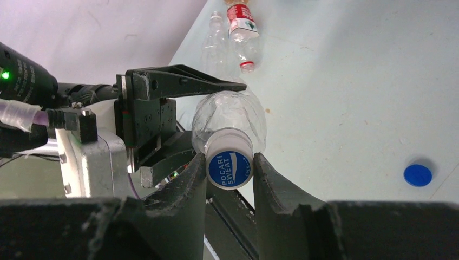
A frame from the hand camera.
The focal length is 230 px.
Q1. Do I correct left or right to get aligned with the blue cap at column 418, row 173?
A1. right

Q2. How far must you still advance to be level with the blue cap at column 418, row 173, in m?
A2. approx. 0.071 m

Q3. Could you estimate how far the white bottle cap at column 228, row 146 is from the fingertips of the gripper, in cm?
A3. approx. 2.2 cm

